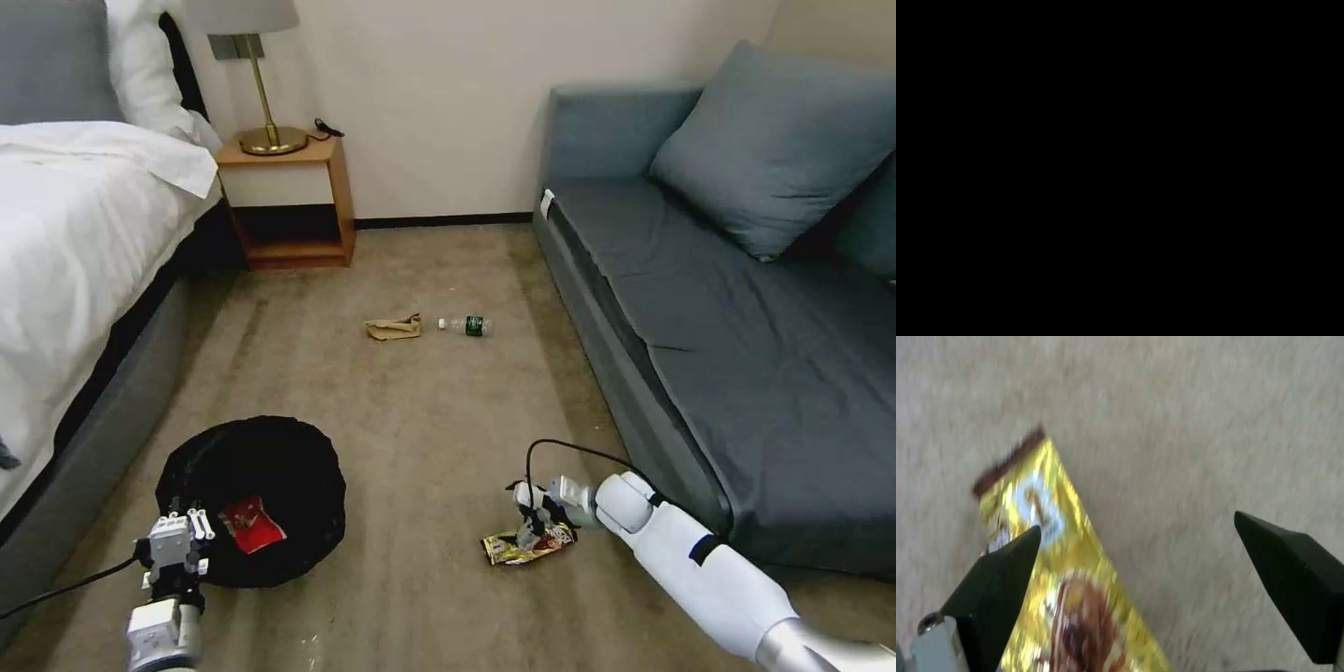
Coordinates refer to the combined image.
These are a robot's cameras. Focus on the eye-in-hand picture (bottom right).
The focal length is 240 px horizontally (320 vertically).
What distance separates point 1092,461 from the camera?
16.9 cm

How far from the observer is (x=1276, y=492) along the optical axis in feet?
0.605

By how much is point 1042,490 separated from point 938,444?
0.079 m

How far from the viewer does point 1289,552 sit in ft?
0.296

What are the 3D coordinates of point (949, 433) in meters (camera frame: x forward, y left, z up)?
(0.159, 0.112, 0.035)

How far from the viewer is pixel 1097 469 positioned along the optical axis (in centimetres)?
16.8

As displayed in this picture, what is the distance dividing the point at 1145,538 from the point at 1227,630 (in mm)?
67

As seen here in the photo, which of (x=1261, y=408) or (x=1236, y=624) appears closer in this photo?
(x=1236, y=624)

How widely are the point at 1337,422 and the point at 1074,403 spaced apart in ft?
0.734

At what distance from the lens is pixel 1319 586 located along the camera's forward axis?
77mm

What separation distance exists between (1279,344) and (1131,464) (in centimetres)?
17.6

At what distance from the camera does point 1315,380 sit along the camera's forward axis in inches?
8.65

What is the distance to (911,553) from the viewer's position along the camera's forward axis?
0.139 meters

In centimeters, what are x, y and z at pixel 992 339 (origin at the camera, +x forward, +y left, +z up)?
(18.1, 9.6, 9.3)

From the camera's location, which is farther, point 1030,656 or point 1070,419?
point 1070,419

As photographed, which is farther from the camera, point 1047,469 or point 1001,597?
point 1047,469

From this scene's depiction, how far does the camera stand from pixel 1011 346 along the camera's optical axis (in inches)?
7.16
